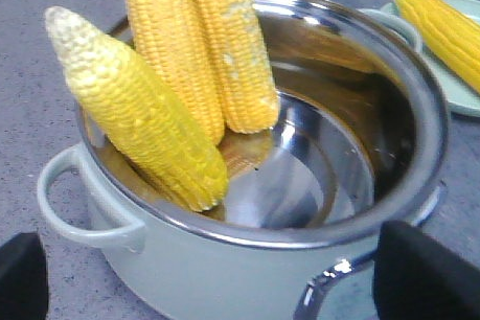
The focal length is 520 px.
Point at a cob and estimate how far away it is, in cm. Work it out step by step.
Position in the image: (141, 115)
Edges: (103, 130), (162, 80)
Size in the image = √((162 - 103)² + (130 - 80)²) = 77 px
Actual size ≈ 4.2 cm
Depth = focal length × actual size / size in the image = 520 × 4.2 / 77 = 28.4 cm
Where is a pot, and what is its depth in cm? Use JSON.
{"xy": [271, 267], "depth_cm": 26.9}
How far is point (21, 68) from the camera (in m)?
0.544
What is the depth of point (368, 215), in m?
0.276
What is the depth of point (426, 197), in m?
0.288
